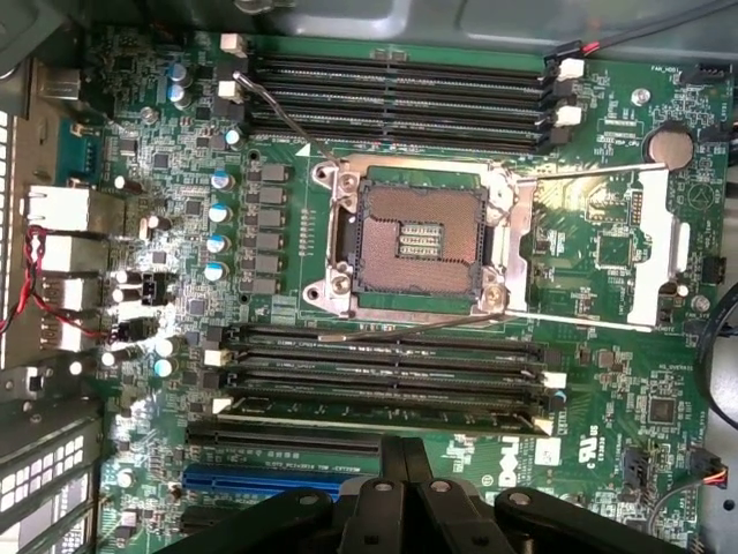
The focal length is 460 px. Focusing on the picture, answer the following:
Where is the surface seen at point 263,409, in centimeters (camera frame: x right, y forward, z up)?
(-4.4, 18.9, -5.3)

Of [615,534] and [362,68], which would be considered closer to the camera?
[615,534]

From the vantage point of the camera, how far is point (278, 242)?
205 millimetres

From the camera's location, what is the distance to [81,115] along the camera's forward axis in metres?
0.20

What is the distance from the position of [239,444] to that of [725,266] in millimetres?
244

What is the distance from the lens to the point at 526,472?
0.21 m

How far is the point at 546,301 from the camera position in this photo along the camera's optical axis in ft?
0.70

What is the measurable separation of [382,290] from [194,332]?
0.09 m

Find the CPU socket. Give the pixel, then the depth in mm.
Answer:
[420, 236], 213 mm

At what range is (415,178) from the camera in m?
0.21

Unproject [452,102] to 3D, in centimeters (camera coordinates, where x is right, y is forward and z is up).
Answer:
(3.9, 21.0, 8.4)

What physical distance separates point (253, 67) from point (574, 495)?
24.7 cm

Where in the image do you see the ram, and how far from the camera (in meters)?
(346, 406), 0.202 meters

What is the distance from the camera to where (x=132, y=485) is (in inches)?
8.37

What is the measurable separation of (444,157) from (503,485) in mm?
157

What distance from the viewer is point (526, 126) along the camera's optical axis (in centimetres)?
20.7

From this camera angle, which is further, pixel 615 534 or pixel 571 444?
pixel 571 444

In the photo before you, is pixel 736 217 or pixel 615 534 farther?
pixel 736 217

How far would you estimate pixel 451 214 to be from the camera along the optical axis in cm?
21.0
